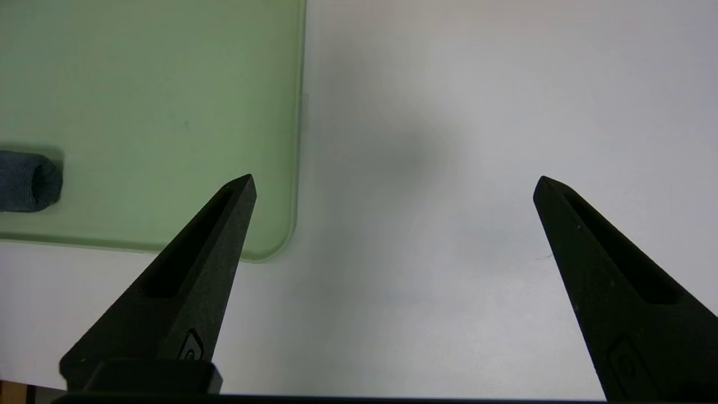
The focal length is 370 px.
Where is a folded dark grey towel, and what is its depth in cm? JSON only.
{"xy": [26, 182], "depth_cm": 30.7}
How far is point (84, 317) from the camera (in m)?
0.34
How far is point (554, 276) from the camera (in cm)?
26.7
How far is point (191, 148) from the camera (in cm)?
32.1
